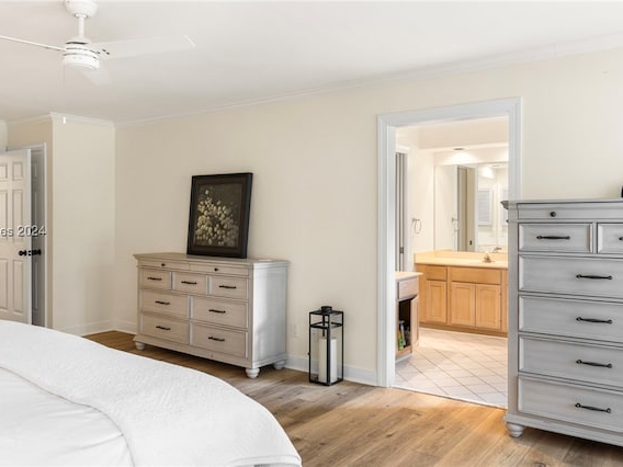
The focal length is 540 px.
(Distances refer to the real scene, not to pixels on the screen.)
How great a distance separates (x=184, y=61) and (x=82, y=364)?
93.5 inches

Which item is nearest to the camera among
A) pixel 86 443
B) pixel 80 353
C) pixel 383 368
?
pixel 86 443

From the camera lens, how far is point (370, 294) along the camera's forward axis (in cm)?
437

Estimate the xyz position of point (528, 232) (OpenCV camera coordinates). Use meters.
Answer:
(1.29, 0.00, 3.21)

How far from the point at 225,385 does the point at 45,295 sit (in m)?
4.57

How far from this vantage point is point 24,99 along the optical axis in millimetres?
5031

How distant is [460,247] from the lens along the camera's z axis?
271 inches

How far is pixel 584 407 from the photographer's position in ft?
9.94

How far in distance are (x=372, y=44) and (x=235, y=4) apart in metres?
1.01

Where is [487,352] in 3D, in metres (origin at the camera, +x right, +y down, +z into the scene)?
(1.77, 1.20, 5.43)

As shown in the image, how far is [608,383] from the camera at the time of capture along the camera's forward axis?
2.96 m

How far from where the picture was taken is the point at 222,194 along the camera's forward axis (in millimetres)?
5254

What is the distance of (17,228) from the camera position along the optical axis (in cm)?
593

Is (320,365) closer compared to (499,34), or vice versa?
(499,34)

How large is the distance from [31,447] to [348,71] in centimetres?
332

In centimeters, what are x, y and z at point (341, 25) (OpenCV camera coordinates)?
(17, -120, 312)

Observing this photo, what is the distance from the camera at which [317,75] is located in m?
4.16

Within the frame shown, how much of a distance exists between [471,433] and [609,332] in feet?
3.39

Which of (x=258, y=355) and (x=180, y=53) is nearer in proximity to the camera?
(x=180, y=53)

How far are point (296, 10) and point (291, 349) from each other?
2957 mm

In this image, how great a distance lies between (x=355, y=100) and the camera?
14.5 ft

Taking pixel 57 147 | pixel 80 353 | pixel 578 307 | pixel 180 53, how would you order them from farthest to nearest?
1. pixel 57 147
2. pixel 180 53
3. pixel 578 307
4. pixel 80 353

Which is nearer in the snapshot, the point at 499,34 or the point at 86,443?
the point at 86,443
